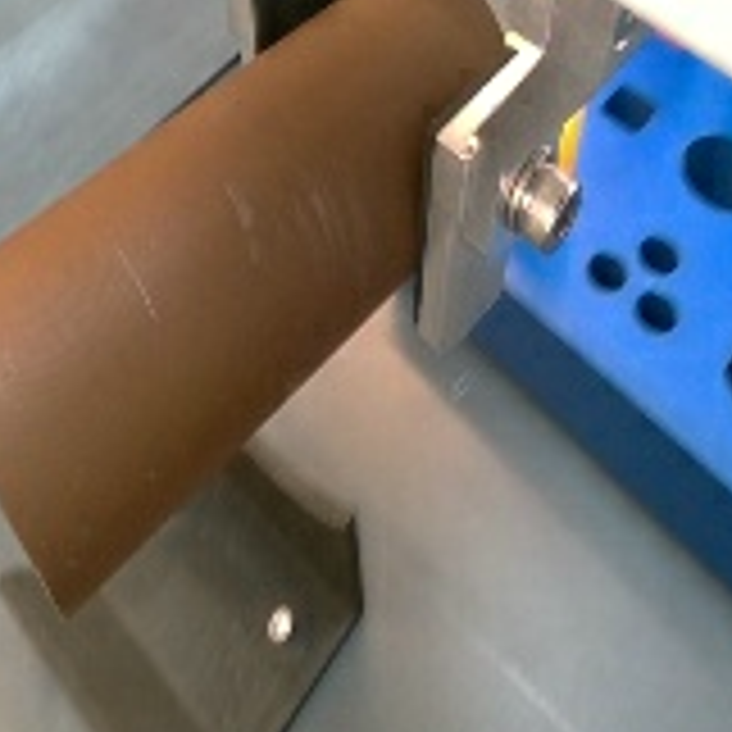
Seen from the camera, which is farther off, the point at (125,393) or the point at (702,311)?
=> The point at (702,311) is further.
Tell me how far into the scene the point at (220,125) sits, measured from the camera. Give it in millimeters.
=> That's 109mm.
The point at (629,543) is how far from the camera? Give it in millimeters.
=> It's about 333mm away.
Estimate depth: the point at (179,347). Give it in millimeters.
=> Close to 98mm.
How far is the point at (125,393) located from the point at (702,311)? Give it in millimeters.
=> I'd say 297mm.
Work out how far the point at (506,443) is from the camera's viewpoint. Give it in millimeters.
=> Roughly 359mm from the viewpoint.
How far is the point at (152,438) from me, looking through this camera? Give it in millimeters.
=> About 97mm from the camera.
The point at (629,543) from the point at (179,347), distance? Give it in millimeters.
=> It's about 285mm.
